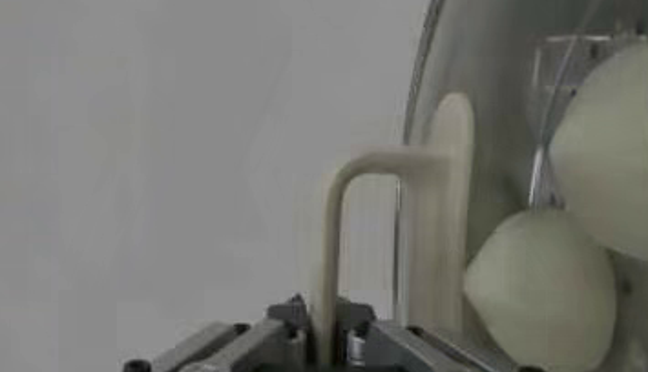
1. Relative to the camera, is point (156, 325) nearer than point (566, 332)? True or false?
False.
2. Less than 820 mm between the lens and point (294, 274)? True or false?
True.
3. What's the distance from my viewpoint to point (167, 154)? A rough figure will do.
Approx. 485 mm.
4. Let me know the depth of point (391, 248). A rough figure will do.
Approx. 515 mm.
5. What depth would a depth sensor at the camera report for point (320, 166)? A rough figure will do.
Approx. 499 mm.
